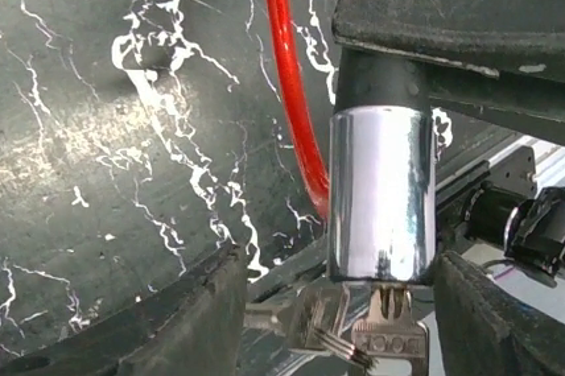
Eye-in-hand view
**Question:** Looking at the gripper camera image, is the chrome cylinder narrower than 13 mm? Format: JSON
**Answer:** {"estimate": false}

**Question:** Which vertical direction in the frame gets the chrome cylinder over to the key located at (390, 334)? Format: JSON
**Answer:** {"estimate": "down"}

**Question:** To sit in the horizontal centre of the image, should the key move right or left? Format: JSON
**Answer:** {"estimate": "left"}

